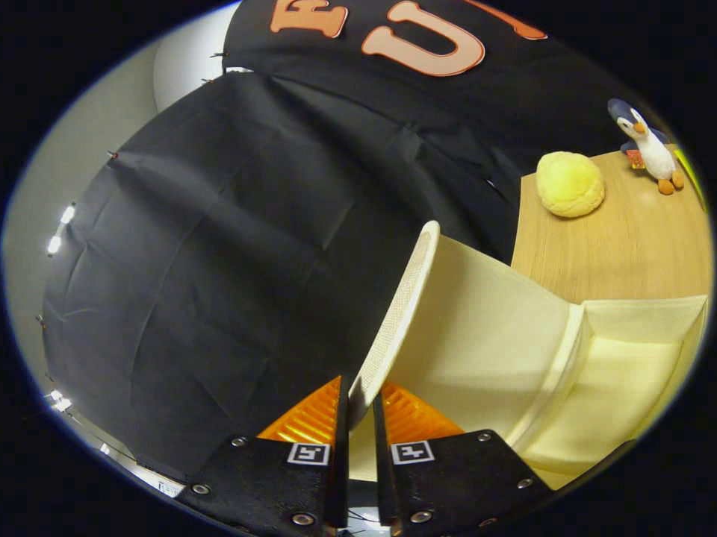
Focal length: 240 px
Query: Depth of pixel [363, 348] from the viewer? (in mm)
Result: The depth is 678 mm.
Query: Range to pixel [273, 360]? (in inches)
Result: I'd say 23.5 in.
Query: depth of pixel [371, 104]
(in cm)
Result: The camera is 67.9 cm from pixel [371, 104].
